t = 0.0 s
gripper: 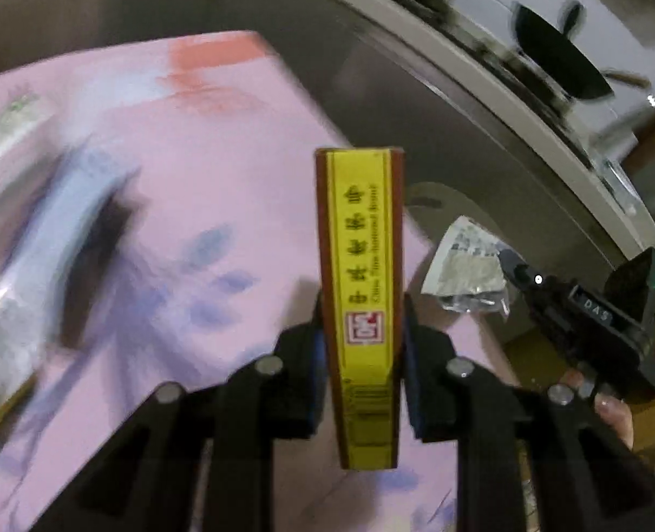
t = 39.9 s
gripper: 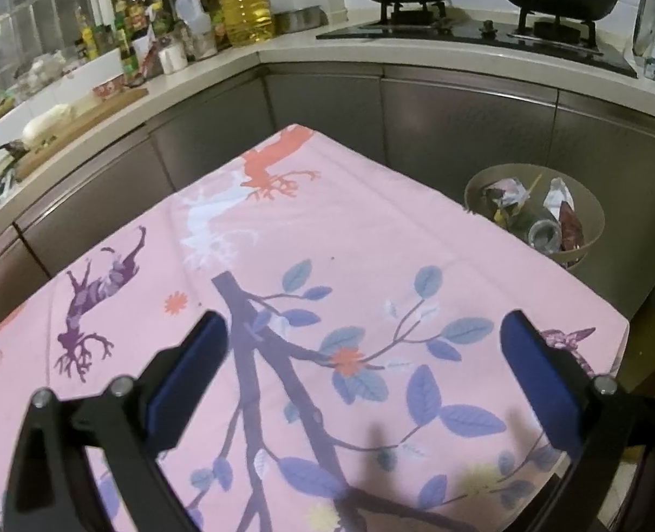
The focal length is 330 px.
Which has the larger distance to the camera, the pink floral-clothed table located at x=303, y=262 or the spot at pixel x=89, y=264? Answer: spot at pixel x=89, y=264
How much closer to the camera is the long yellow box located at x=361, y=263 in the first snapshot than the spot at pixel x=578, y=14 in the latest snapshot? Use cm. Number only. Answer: 31.2
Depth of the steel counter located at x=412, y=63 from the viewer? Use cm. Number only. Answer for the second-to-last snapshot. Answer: 49.6
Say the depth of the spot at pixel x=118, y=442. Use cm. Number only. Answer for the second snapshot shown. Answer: 5.8
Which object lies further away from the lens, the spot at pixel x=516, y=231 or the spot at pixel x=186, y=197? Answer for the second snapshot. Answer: spot at pixel x=186, y=197
